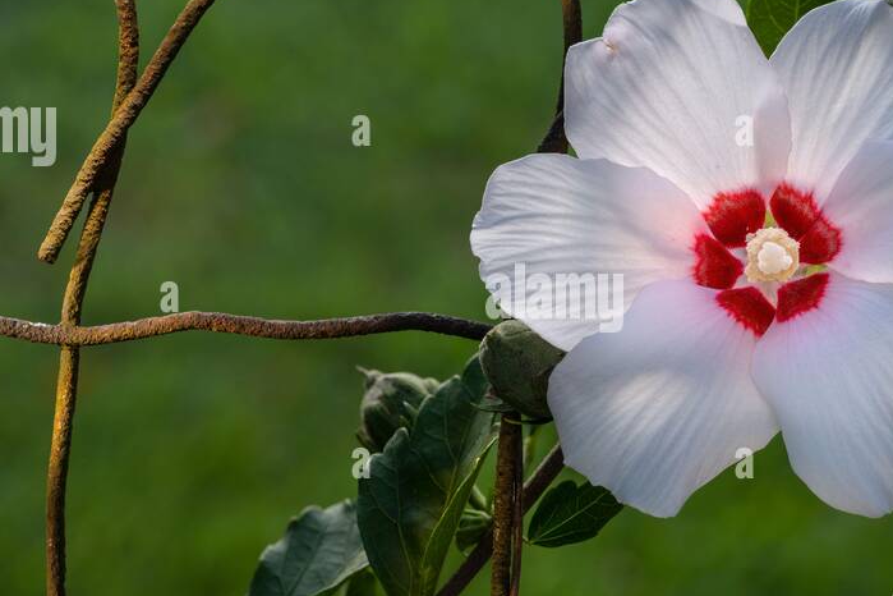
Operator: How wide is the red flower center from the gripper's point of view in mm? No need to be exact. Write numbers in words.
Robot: twenty-six millimetres
